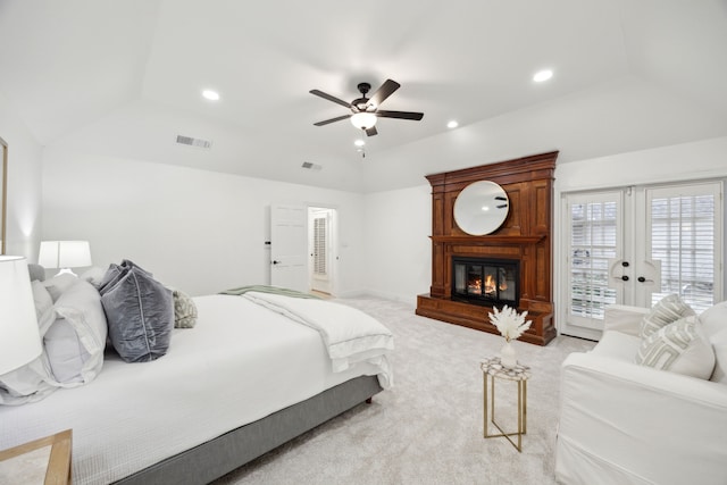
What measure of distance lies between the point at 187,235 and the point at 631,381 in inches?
203

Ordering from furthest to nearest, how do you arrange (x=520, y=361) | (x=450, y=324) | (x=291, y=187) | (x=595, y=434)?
(x=291, y=187) → (x=450, y=324) → (x=520, y=361) → (x=595, y=434)

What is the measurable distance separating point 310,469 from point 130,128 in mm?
4209

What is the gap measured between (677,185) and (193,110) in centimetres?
569

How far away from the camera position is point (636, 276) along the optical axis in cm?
360

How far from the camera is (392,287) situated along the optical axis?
253 inches

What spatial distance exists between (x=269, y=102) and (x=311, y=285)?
512cm

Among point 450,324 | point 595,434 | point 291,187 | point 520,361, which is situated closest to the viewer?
point 595,434

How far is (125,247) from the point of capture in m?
4.07

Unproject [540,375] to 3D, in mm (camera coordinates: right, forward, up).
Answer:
(1701, 2848, -1280)

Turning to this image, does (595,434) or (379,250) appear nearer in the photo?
(595,434)

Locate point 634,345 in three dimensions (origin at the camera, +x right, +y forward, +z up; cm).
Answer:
(199, 217, -76)

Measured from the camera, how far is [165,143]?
4.03 m

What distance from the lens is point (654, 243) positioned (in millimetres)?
3484

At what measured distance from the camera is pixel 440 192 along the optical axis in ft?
17.3

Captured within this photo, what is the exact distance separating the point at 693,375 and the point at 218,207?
542cm

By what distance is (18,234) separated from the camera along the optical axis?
8.61ft

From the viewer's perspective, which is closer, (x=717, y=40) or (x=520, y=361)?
(x=717, y=40)

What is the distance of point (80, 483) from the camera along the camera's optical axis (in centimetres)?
112

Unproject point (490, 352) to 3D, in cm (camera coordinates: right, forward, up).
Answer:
(146, 340, -127)

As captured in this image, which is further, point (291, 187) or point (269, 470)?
point (291, 187)

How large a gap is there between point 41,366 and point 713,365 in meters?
2.94

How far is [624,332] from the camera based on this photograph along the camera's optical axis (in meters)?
2.49
